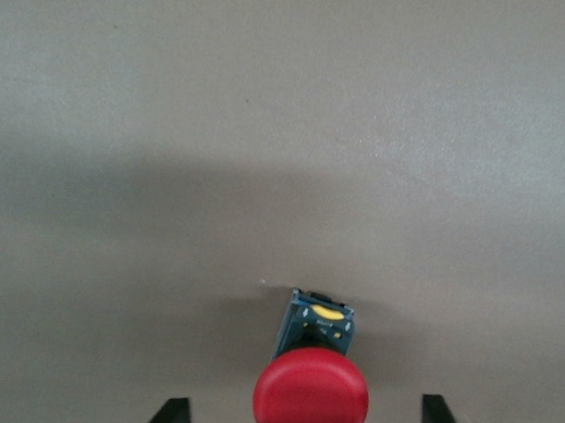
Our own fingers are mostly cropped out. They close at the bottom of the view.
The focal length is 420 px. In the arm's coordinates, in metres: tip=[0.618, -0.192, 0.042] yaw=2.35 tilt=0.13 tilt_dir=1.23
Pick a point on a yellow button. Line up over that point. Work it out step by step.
Yellow button: at (324, 312)
Going straight down, the gripper lands at: (307, 408)
Gap right in the image ≈ 0.008 m
Gap up in the image ≈ 0.035 m
Image right, in the arm's axes = (cos(yaw), sin(yaw)) = (cos(2.35), sin(2.35)) = (-0.703, 0.711)
Image up, in the arm's axes = (-sin(yaw), cos(yaw)) = (-0.711, -0.703)
Move = gap right × image right + gap up × image up = 0.008 × (-0.703, 0.711) + 0.035 × (-0.711, -0.703) = (-0.031, -0.019) m
Goal = tip + move = (0.618, -0.192) + (-0.031, -0.019) = (0.587, -0.211) m
Length of the move = √((-0.031)² + (-0.019)²) = 0.036 m
Lined up already (within 0.02 m)? 0.036 ≥ 0.02, so no
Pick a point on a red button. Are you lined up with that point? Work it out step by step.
Red button: at (310, 394)
Going straight down, the gripper lands at: (307, 408)
Gap right in the image ≈ 0.002 m
Gap up in the image ≈ 0.021 m
Image right, in the arm's axes = (cos(yaw), sin(yaw)) = (cos(2.35), sin(2.35)) = (-0.703, 0.711)
Image up, in the arm's axes = (-sin(yaw), cos(yaw)) = (-0.711, -0.703)
Move = gap right × image right + gap up × image up = 0.002 × (-0.703, 0.711) + 0.021 × (-0.711, -0.703) = (-0.016, -0.013) m
Goal = tip + move = (0.618, -0.192) + (-0.016, -0.013) = (0.602, -0.205) m
Length of the move = √((-0.016)² + (-0.013)²) = 0.021 m
Lined up (within 0.02 m)? 0.021 ≥ 0.02, so no
